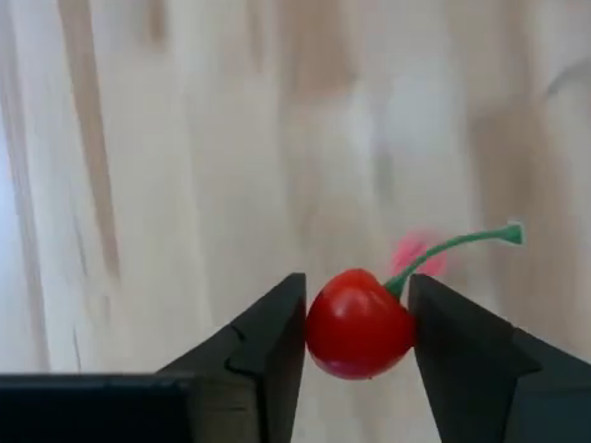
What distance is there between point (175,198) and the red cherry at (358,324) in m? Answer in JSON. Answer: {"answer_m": 0.14}
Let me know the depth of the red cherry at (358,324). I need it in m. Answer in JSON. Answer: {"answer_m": 0.09}
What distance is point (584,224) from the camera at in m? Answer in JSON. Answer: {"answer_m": 0.18}
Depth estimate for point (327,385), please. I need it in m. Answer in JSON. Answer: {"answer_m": 0.19}
